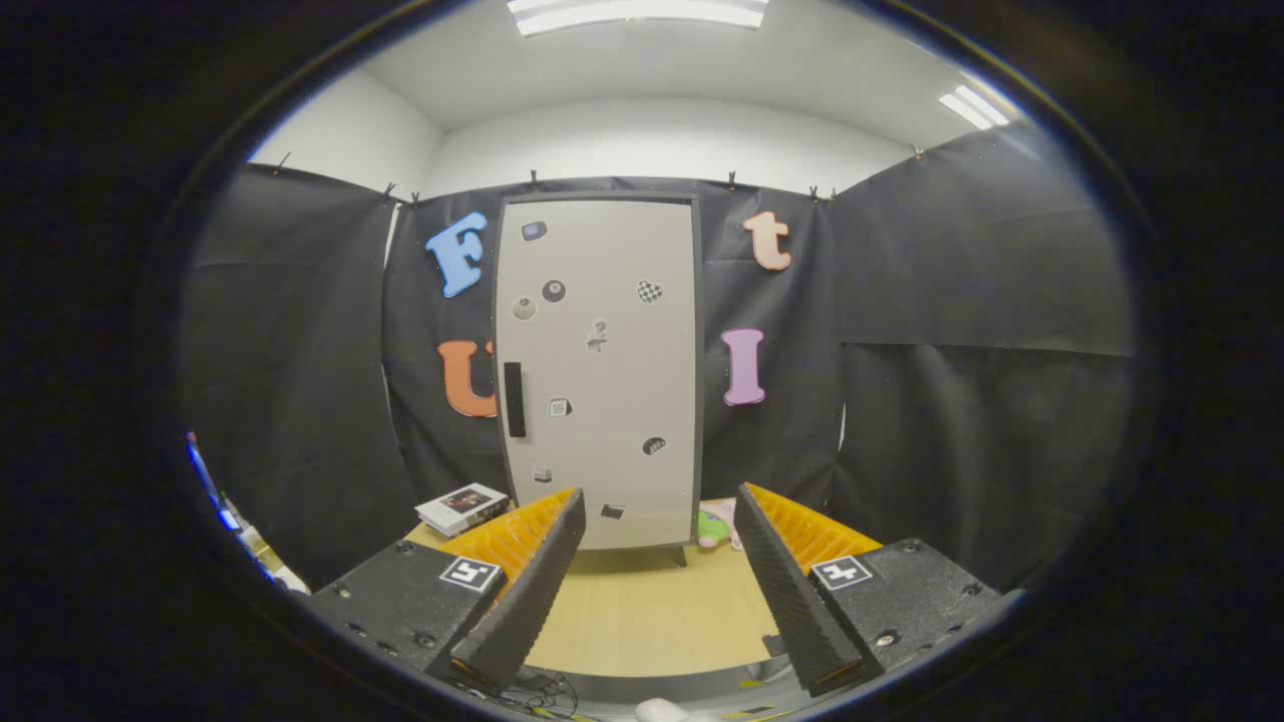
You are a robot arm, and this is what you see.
Depth reading at the black vertical handle, in mm? Answer in JSON. Answer: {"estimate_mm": 555}
For a 300 mm opening, is the shoe cabinet narrow enough? Answer in JSON. Answer: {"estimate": false}
